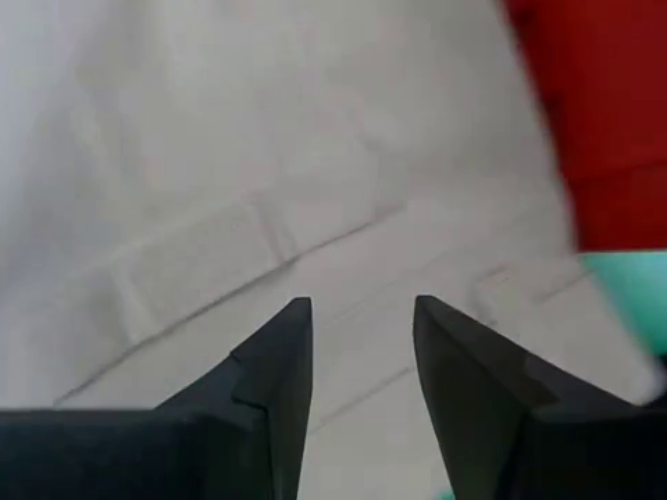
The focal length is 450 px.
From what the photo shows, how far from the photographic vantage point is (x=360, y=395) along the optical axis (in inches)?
7.45

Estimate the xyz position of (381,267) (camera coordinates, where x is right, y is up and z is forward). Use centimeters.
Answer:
(2.1, -0.7, 19.6)

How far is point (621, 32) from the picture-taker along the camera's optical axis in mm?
147

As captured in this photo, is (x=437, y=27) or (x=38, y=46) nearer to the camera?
(x=38, y=46)

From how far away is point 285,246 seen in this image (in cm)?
18.1

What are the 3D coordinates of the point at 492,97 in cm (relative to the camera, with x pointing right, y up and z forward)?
(7.4, 7.0, 21.1)

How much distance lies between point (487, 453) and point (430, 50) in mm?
187

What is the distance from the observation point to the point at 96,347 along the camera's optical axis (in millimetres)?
153

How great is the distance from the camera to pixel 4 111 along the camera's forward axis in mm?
146

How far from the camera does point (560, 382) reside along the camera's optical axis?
0.066 m

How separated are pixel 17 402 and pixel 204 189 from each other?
95mm

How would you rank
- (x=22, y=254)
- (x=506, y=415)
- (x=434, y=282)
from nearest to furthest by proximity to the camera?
(x=506, y=415), (x=22, y=254), (x=434, y=282)

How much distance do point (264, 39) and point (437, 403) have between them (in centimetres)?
15.8

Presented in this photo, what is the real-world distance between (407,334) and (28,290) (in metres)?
0.146

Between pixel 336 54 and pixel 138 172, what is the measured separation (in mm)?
99

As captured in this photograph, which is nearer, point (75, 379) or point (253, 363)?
point (253, 363)

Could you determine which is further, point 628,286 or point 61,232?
point 628,286

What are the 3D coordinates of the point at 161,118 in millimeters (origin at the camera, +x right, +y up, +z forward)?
(-64, 49, 167)

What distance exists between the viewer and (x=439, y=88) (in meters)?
0.211

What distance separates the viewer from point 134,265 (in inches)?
6.28

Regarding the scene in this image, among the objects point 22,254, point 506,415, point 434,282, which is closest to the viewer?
point 506,415

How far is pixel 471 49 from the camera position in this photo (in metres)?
0.210

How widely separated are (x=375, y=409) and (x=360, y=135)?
118 millimetres
